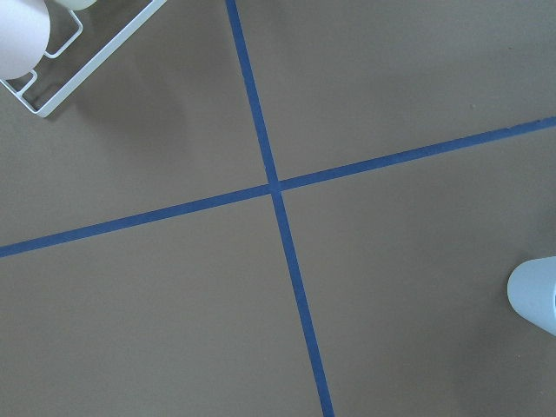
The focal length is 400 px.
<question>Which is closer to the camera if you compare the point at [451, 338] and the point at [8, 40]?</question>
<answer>the point at [8, 40]</answer>
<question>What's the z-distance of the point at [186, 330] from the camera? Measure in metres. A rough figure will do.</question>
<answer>0.38 m</answer>
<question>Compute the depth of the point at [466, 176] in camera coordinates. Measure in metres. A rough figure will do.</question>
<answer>0.39 m</answer>
